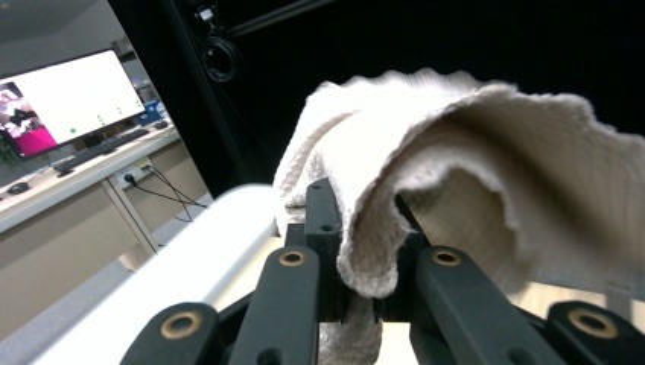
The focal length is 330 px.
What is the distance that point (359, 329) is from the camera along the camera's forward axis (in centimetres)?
8.2

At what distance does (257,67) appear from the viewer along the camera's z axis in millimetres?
1291

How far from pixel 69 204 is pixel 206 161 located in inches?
22.24

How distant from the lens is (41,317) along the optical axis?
6.225 ft

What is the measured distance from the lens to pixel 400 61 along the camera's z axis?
1.005 metres

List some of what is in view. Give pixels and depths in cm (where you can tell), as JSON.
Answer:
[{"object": "cloth", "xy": [457, 152]}, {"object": "bar", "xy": [198, 257]}, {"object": "lit monitor", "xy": [61, 98], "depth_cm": 159.1}]

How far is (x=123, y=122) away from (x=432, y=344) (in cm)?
208.9

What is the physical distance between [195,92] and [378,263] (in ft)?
4.976

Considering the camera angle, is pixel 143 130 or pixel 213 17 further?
pixel 143 130

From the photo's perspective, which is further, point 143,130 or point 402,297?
point 143,130

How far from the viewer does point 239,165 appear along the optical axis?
60.28 inches

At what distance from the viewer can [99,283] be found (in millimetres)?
2032

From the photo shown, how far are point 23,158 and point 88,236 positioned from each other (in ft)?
1.768

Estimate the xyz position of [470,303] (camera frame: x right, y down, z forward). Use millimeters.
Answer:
(26, 21, 58)

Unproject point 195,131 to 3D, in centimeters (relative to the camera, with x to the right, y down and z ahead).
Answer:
(-55.9, -22.8, 145.4)

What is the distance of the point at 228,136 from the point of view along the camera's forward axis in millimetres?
1468

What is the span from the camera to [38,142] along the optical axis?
1.561 metres

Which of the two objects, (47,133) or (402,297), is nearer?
(402,297)
